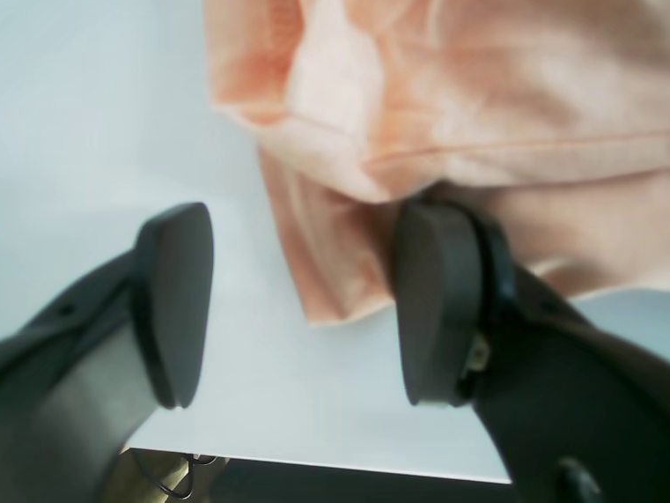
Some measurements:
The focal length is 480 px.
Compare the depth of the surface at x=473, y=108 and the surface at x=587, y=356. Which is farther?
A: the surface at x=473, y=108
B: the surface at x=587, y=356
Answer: A: the surface at x=473, y=108
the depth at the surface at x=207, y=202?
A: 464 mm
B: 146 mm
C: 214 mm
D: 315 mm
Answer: B: 146 mm
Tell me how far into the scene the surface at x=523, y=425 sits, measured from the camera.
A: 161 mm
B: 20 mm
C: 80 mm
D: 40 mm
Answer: C: 80 mm
